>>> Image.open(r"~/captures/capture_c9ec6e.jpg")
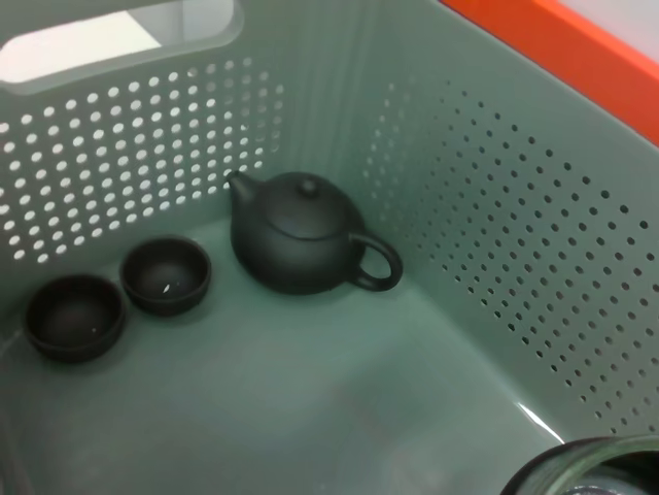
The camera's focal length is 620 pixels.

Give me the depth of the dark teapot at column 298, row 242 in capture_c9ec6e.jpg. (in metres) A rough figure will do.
0.35 m

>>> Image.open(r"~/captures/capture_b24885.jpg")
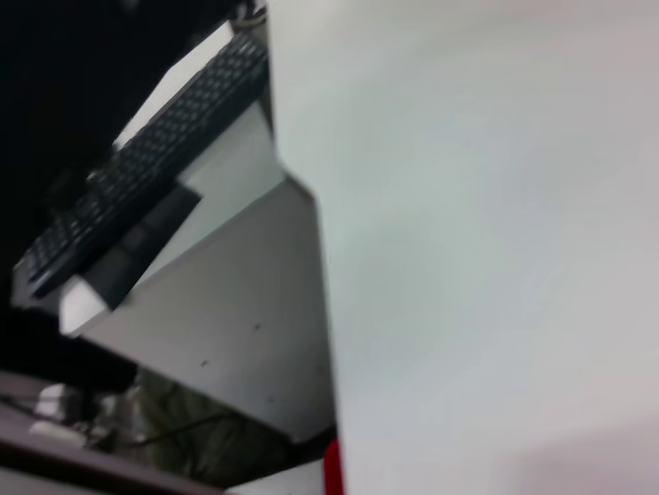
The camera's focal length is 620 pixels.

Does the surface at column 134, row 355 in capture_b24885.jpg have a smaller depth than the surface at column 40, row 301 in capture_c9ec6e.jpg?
No

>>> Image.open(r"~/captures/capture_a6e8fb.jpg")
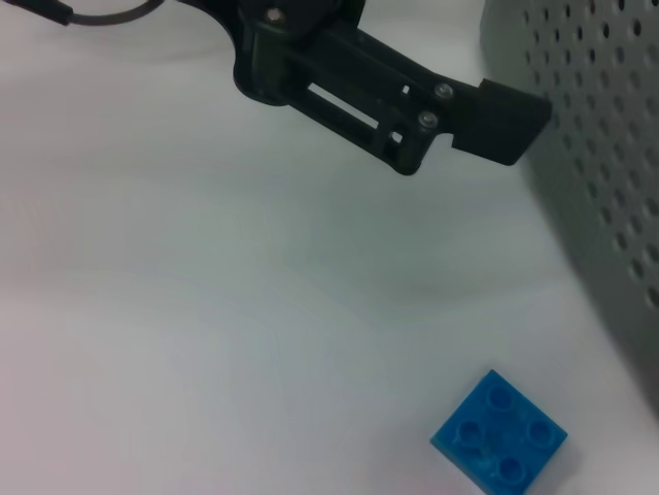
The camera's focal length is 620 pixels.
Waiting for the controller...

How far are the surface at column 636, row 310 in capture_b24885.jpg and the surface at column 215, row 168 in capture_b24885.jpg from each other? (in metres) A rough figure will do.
0.63 m

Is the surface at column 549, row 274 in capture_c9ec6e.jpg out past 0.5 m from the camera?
No

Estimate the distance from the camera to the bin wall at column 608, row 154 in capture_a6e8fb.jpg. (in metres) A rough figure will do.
0.21 m

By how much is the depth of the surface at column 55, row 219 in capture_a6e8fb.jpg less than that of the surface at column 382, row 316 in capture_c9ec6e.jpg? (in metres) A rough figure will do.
0.12 m

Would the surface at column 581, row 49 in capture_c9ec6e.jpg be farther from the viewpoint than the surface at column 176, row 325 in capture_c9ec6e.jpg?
No

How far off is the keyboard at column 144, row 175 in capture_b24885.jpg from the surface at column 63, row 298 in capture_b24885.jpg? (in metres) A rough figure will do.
0.19 m

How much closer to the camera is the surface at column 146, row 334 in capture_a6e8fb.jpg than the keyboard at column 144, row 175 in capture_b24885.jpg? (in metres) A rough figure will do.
0.58 m

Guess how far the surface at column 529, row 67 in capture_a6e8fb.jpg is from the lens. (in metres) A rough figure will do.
0.25 m

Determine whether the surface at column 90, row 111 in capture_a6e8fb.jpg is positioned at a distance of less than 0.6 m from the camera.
Yes

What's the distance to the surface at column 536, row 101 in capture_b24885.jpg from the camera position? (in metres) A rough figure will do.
0.29 m

